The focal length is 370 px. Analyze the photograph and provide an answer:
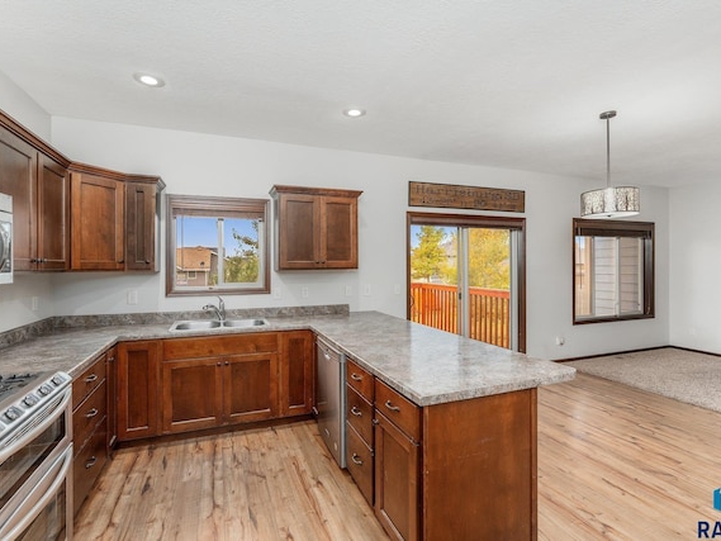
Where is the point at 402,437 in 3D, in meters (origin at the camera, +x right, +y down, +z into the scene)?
(0.18, 0.74, 1.65)

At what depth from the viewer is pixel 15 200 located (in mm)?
1969

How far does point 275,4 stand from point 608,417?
13.3ft

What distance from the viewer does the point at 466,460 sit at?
1.60m

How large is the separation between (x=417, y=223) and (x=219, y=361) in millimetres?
2613

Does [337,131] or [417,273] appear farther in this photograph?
[417,273]

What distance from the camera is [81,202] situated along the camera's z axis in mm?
2665

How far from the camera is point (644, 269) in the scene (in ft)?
19.6

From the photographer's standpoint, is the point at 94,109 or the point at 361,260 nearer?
the point at 94,109

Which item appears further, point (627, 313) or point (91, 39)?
point (627, 313)

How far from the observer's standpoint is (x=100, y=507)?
2120mm

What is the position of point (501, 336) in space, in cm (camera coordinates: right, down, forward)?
(188, 88, 503)

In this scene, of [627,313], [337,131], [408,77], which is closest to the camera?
[408,77]

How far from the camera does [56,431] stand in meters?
1.63

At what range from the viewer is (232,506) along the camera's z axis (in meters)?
2.16

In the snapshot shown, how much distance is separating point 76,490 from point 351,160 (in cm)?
346

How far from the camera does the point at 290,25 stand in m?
1.89

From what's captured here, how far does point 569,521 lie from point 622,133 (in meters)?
3.29

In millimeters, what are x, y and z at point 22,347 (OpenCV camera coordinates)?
(-2191, 500, 2328)

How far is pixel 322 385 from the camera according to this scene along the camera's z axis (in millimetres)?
2874

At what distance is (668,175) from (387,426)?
574cm

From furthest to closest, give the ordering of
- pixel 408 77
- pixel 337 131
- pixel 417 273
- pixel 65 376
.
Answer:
1. pixel 417 273
2. pixel 337 131
3. pixel 408 77
4. pixel 65 376

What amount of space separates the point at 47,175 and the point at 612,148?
499 centimetres
